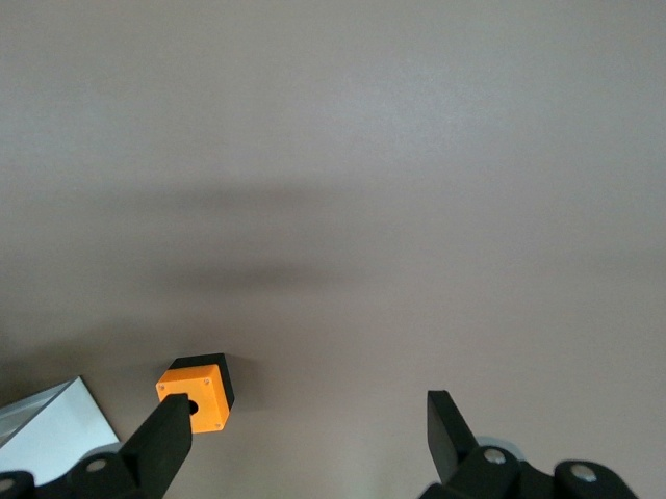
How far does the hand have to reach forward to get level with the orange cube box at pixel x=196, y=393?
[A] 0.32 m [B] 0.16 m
A
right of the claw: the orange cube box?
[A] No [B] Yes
A
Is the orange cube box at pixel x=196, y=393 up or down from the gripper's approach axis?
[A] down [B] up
A
